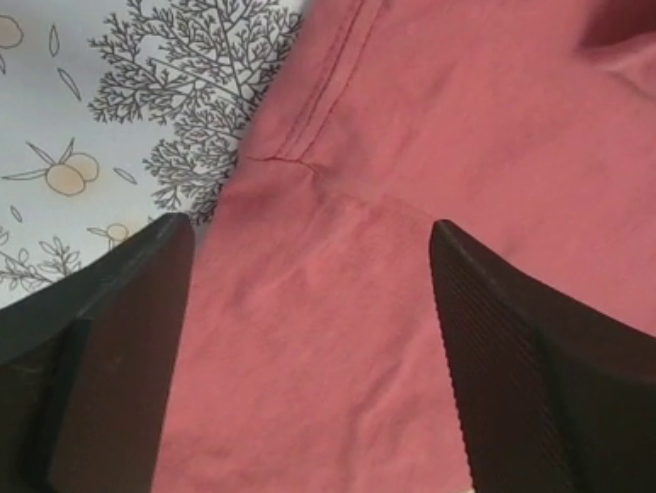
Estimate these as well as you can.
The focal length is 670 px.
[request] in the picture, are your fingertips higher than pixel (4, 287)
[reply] Yes.
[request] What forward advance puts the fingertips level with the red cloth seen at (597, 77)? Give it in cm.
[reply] Approximately 6.3 cm.
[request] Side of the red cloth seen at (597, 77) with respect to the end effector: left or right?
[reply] For the red cloth seen at (597, 77), it's right.
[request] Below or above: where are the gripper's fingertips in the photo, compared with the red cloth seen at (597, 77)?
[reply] In the photo, the gripper's fingertips are below the red cloth seen at (597, 77).
